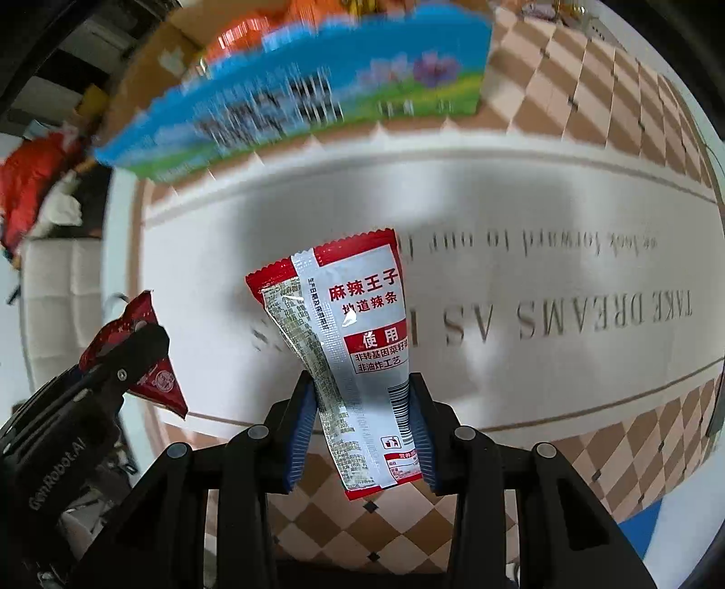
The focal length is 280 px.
<question>Estimate how far from the lens the long red-and-white spicy strip packet at x=349, y=335 is. Report lengths in centimeters. Digits only.</question>
<answer>9.5</answer>
<question>Work out how far the long red-and-white spicy strip packet at x=349, y=335 is from the surface at x=458, y=132. Report lengths in centimeters. Digits only.</question>
<answer>20.0</answer>
<question>How far away from the viewer does the surface at x=545, y=334 sit? Report lengths in centimeters. Digits only.</question>
<answer>18.1</answer>
<question>Say the depth of the surface at x=471, y=257. Report lengths in centimeters. Digits only.</question>
<answer>19.2</answer>
<question>the camera and the surface at x=507, y=282 more than 30cm apart? Write 1 for yes and 0 for no.</question>
<answer>0</answer>
<question>Tell which is farther away: the surface at x=458, y=132 or the surface at x=355, y=430.</question>
<answer>surface at x=458, y=132</answer>
<question>Is the surface at x=388, y=422 nearer to the point the photo was taken from than the surface at x=456, y=327? Write 1 for yes and 0 for no.</question>
<answer>1</answer>
